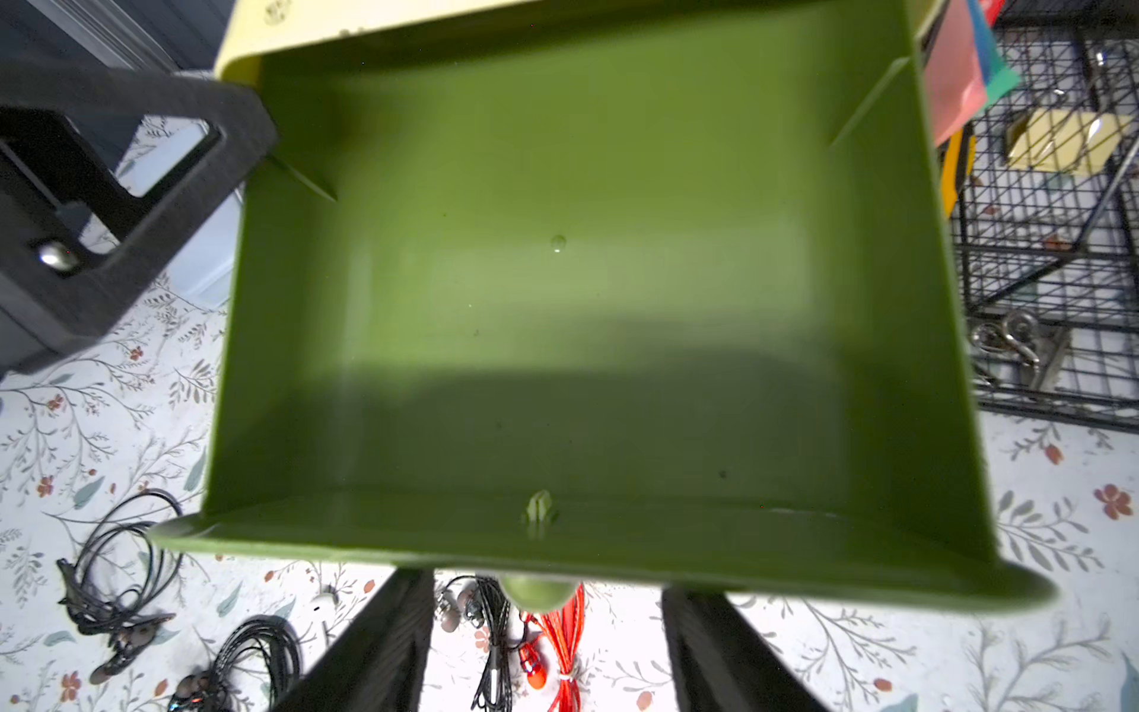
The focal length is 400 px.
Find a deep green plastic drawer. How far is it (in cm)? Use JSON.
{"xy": [556, 310], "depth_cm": 14.0}
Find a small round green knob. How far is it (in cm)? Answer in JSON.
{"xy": [535, 594], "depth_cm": 10.2}
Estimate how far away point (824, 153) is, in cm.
12.0
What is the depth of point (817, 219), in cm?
12.2
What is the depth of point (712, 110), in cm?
13.1
